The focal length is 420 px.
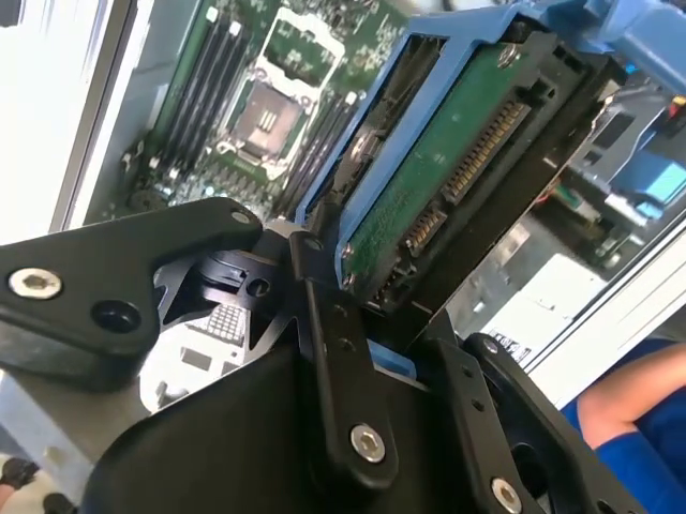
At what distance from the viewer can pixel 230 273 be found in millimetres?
100

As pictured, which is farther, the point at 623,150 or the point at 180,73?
the point at 180,73

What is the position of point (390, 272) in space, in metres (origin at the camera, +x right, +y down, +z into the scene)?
(0.011, 0.003, 0.102)

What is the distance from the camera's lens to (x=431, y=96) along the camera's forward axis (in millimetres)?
111

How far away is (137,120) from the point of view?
14.41 inches

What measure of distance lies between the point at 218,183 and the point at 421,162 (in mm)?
376

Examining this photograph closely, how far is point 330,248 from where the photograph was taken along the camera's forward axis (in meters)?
0.118

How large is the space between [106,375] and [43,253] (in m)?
0.024

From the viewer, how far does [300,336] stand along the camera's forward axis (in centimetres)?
8.5

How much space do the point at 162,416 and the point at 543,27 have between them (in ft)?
0.335

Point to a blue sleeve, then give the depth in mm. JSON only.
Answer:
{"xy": [641, 465], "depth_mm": 750}

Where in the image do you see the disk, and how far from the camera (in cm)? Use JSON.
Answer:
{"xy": [450, 172], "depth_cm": 9.4}

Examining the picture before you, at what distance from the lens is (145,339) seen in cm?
6.4

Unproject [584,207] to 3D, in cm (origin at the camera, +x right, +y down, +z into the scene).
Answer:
(22.3, -5.0, 38.9)

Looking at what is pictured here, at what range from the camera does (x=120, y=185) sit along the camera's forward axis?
1.309 ft

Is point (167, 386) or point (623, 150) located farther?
point (167, 386)

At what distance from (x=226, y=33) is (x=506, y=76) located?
1.173 ft

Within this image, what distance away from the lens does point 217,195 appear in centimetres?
45.4

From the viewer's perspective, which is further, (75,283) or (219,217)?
(219,217)
